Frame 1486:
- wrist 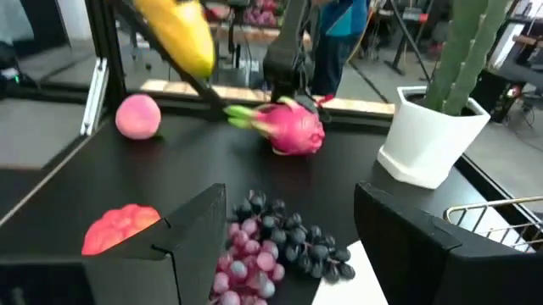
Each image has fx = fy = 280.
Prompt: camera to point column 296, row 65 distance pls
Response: ~54.6 cm

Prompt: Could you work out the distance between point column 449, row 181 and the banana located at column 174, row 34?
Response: ~51.5 cm

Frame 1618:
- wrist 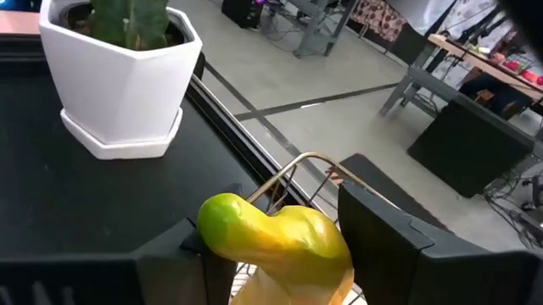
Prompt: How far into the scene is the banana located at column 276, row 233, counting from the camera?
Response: ~6.9 cm

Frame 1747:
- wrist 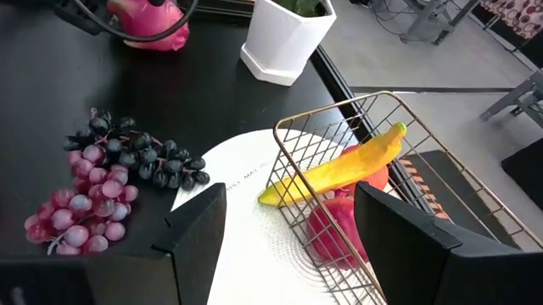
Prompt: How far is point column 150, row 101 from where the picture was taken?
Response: ~39.7 cm

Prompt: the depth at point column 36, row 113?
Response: ~33.3 cm

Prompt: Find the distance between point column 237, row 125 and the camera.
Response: ~42.2 cm

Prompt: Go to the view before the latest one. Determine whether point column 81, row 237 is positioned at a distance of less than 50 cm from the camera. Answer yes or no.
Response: yes

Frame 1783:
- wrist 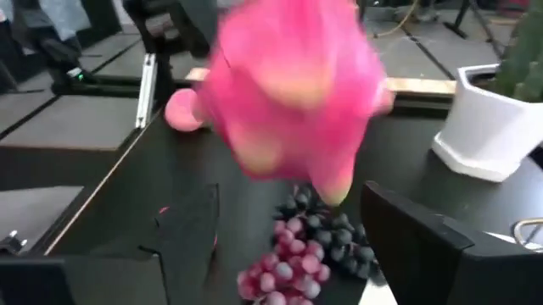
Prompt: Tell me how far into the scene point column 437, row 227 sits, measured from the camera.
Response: ~6.8 cm

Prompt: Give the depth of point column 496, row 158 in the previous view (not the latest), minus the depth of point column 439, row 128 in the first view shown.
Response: 175.3 cm

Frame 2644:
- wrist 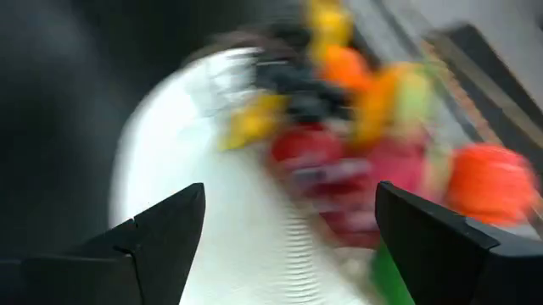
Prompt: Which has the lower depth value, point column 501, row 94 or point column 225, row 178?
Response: point column 225, row 178

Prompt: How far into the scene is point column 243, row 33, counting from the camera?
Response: ~37.2 cm

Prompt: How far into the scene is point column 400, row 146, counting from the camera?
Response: ~24.2 cm

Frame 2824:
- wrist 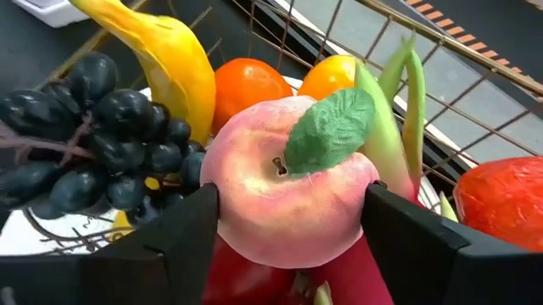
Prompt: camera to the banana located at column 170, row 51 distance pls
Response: ~12.9 cm

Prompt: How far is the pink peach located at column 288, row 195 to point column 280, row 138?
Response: ~2.1 cm

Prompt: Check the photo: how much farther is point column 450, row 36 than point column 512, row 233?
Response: ~117.7 cm

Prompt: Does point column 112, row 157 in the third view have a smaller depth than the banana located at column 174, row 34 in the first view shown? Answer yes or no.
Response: no

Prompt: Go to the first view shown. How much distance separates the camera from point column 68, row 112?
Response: ~55.9 cm

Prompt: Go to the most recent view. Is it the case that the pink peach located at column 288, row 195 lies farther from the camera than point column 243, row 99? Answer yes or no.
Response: no

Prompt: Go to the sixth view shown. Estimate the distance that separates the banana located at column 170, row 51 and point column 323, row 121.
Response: ~8.3 cm

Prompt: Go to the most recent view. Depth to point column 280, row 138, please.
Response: ~10.2 cm

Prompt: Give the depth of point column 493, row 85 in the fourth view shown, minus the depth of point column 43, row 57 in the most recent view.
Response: 11.9 cm

